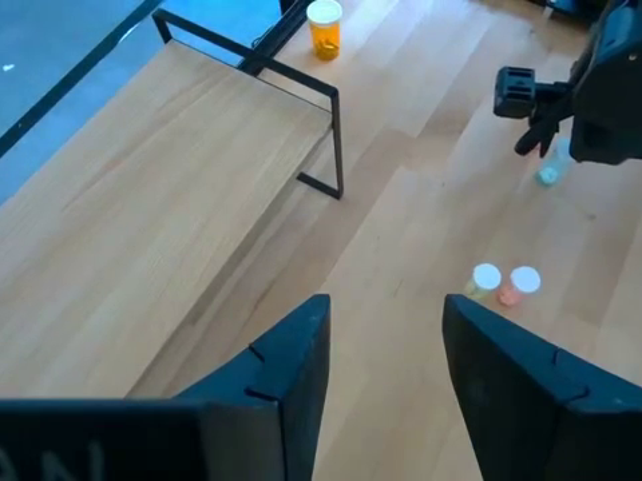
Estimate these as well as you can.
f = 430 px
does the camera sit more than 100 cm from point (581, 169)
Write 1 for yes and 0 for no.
0
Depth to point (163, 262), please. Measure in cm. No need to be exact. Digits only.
34
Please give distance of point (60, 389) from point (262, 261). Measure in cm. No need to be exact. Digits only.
24
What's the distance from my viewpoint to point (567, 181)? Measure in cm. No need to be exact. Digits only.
52
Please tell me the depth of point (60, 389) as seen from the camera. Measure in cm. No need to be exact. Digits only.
30
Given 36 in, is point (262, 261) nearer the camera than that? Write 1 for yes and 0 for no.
1
